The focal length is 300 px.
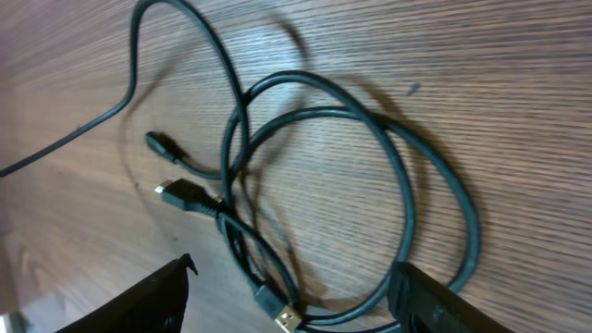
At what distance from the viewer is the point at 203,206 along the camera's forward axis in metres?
0.193

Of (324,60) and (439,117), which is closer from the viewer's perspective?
(439,117)

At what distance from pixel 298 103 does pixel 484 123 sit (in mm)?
90

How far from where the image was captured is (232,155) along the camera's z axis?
0.203 meters

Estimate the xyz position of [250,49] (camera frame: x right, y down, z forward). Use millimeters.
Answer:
(-25, -69, 178)

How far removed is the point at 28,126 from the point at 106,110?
24.8cm

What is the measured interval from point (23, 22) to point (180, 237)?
35.1 centimetres

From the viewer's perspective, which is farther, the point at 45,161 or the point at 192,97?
the point at 45,161

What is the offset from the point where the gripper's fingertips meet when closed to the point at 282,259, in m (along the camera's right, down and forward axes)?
(-0.007, 0.026, 0.101)

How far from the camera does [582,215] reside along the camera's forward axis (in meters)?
0.108

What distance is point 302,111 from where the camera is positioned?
0.537 ft

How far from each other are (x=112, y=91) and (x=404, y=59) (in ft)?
0.863

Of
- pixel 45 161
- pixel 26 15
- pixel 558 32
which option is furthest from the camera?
pixel 45 161

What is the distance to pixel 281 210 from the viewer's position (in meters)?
0.188

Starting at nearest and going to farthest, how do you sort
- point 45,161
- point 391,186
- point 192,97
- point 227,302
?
point 391,186 < point 192,97 < point 227,302 < point 45,161

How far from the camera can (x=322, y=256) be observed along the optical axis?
17.7cm

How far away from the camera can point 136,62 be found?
0.241 m

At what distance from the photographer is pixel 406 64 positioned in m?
0.132

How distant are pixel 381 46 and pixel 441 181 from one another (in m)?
0.067

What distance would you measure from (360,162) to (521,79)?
0.073 meters

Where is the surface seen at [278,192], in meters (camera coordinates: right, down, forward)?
(-0.009, 0.017, 0.187)

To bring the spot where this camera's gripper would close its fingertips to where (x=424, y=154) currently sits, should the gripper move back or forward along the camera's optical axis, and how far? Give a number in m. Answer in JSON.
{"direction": "forward", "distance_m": 0.037}

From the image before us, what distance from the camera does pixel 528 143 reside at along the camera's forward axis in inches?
4.44

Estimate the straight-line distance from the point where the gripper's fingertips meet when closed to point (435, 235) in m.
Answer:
0.079

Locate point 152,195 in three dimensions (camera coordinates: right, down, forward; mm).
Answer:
(-128, 27, 272)

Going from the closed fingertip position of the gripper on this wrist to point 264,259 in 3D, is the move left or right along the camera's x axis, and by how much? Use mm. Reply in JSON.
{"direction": "left", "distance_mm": 20}

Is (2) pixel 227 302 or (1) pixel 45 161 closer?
(2) pixel 227 302
